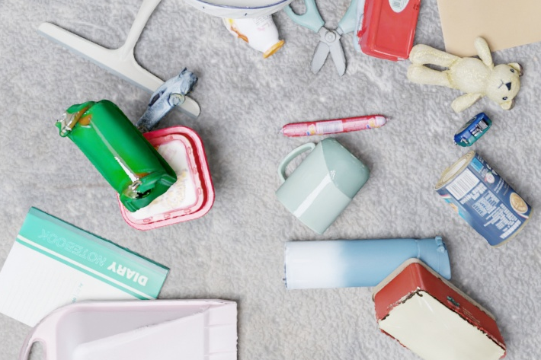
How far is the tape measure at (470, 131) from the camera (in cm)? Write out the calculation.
Opposite edges: (456, 144), (488, 116)
True size: about 5.5 cm
Size in the image = sqrt((488 - 456)^2 + (144 - 116)^2) = 43 px
Focal length: about 700 px
Distance = focal length * true size / size in the image = 700 * 5.5 / 43 = 89.5 cm
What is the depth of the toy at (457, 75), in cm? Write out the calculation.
Opposite edges: (407, 78), (522, 69)
True size: about 15.2 cm
Size in the image = sqrt((522 - 407)^2 + (78 - 69)^2) = 115 px
Distance = focal length * true size / size in the image = 700 * 15.2 / 115 = 92.5 cm
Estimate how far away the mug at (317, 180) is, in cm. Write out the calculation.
Opposite edges: (345, 147), (290, 212)
True size: about 11.2 cm
Size in the image = sqrt((345 - 290)^2 + (212 - 147)^2) = 85 px
Distance = focal length * true size / size in the image = 700 * 11.2 / 85 = 92.2 cm
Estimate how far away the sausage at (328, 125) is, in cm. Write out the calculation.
Opposite edges: (281, 132), (387, 121)
True size: about 14.3 cm
Size in the image = sqrt((387 - 281)^2 + (132 - 121)^2) = 107 px
Distance = focal length * true size / size in the image = 700 * 14.3 / 107 = 93.6 cm
